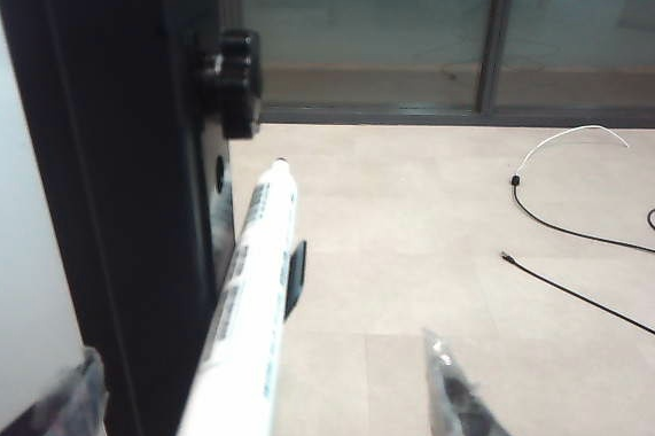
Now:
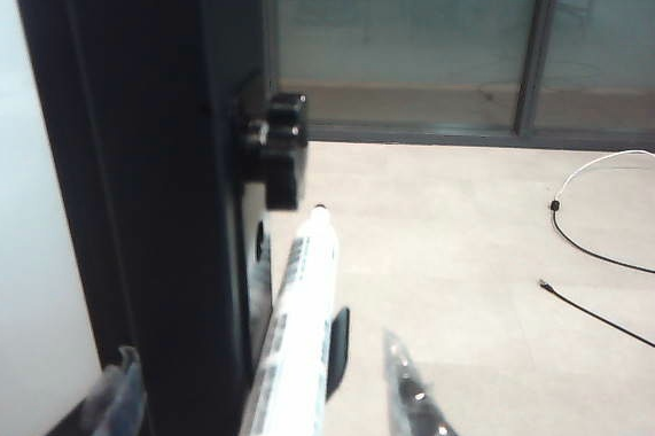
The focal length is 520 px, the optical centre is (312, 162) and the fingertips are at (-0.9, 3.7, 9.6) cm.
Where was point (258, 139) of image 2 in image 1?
[213, 70]
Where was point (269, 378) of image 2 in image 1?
[232, 295]
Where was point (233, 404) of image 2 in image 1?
[199, 321]
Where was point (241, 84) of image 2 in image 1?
[196, 17]
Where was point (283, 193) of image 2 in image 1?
[238, 120]
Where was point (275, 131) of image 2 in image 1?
[229, 61]
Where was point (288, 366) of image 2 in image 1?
[249, 286]
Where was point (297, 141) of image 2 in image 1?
[250, 72]
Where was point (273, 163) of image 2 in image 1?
[228, 91]
